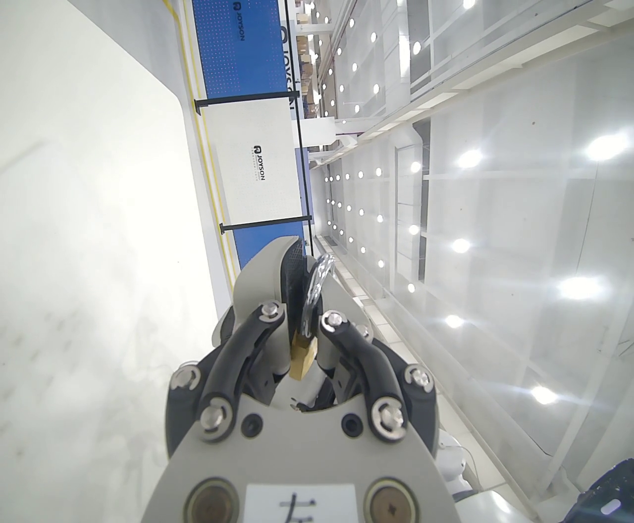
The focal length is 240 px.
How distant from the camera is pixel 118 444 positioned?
235mm

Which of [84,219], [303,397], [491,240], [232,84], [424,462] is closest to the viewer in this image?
[424,462]

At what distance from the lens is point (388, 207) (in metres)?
6.353

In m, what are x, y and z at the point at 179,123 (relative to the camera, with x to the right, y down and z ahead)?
(-0.266, -0.285, 0.472)

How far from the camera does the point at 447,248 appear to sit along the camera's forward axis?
4695 millimetres

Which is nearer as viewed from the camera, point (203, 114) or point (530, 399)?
point (203, 114)

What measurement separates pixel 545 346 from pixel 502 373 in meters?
0.951

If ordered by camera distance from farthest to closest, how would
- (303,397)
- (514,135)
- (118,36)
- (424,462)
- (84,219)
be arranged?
1. (514,135)
2. (118,36)
3. (84,219)
4. (303,397)
5. (424,462)

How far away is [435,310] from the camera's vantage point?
5.200 metres

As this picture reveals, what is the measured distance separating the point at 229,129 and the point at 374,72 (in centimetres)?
517.6

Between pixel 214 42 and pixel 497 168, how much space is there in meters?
4.172

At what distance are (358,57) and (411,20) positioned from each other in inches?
81.15

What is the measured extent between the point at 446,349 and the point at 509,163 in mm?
3743

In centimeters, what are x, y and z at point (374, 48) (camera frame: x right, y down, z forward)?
(158.1, -514.4, 543.7)

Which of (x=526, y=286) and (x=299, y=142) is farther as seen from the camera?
(x=526, y=286)

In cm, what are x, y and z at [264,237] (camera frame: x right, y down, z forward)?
(-56.7, -31.3, 305.1)

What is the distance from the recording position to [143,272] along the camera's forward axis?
0.315 metres

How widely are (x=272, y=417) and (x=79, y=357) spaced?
0.808 feet

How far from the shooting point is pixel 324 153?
7565mm

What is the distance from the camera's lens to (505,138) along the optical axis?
3351 millimetres

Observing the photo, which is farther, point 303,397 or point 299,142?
point 299,142

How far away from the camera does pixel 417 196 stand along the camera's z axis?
5.318 m

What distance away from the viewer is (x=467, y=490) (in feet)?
1.365
